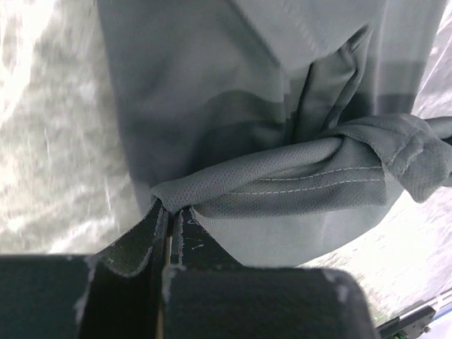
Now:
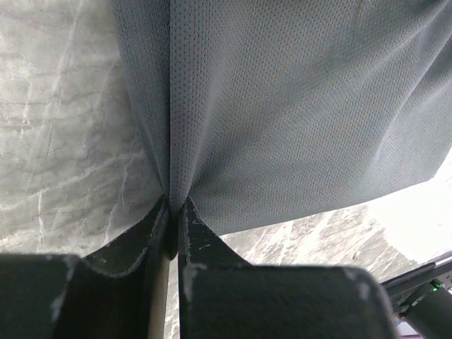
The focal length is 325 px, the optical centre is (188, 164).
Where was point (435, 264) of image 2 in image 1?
[400, 318]
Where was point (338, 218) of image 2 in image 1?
hidden
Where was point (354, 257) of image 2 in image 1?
hidden
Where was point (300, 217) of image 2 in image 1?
hidden
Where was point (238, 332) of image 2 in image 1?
on the gripper
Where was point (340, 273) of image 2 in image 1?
on the gripper
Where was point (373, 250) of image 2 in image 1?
hidden
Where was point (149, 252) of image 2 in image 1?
on the gripper
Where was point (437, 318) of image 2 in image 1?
out of view
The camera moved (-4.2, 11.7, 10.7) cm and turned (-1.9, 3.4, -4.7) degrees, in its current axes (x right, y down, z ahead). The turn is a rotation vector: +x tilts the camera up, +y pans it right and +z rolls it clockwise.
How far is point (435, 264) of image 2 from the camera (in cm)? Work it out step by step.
Same point in image 1: (400, 318)
Lens distortion: too large to triangulate
Depth ≈ 40.1 cm
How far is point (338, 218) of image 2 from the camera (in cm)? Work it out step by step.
Same point in image 1: hidden, so can't triangulate
Depth ≈ 23.2 cm
